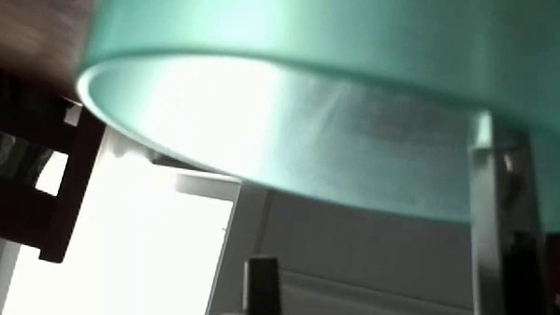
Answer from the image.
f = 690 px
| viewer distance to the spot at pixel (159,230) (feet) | 6 |
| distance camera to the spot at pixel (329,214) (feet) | 5 |
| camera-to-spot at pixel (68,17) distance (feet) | 2 |
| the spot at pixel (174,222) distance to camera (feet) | 6 |
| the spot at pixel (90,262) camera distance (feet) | 7 |
